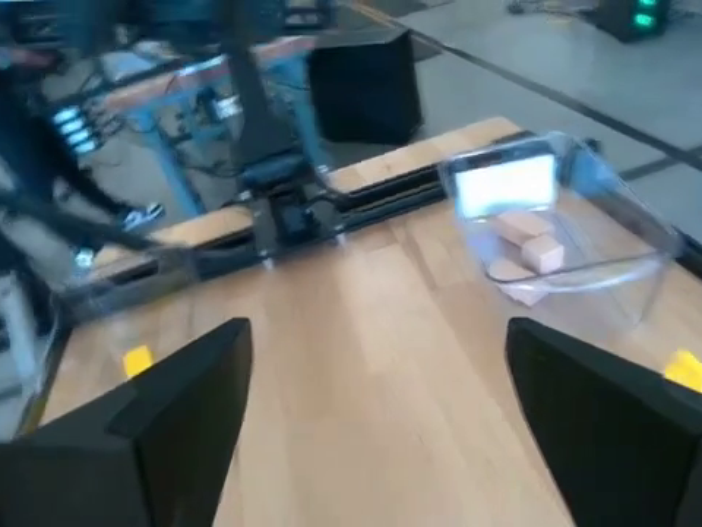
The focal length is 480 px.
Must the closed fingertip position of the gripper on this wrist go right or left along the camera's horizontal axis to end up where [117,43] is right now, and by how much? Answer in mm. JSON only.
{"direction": "left", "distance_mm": 140}

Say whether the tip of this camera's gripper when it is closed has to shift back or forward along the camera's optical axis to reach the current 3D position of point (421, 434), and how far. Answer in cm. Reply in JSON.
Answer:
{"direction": "forward", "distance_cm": 30.0}

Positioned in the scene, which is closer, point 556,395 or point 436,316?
point 556,395

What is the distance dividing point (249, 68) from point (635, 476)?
0.591 metres

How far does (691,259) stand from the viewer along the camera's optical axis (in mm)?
478

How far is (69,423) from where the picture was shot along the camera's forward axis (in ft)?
0.197

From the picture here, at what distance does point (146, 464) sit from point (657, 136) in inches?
104.11

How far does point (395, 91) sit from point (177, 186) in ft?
4.116

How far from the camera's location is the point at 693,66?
2678mm

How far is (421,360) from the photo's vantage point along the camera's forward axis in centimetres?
47.1

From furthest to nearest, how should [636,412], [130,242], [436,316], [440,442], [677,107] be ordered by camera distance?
[677,107] > [130,242] > [436,316] > [440,442] > [636,412]

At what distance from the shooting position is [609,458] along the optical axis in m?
0.073

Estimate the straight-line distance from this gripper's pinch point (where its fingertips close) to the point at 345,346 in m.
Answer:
0.405

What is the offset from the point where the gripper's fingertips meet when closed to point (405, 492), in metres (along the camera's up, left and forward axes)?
(-0.163, -0.036, 0.264)

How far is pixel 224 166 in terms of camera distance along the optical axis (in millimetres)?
2315

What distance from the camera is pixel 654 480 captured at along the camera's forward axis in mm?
65

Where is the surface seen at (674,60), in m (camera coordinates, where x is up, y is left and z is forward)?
(1.187, -1.897, 2.783)

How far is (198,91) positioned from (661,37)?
3.075 metres

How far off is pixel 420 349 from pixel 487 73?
3205mm

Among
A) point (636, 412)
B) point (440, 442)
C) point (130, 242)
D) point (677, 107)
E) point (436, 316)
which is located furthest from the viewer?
point (677, 107)

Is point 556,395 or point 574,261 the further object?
point 574,261

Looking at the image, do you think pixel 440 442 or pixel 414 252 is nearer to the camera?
pixel 440 442

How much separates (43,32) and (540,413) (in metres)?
0.308

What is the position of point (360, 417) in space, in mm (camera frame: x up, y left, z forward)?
(-143, -8, 436)

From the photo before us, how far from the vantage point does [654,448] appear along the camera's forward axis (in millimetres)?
64

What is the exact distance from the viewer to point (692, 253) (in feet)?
1.567

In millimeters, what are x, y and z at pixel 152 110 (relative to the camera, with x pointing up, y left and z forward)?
(577, 749, 1738)
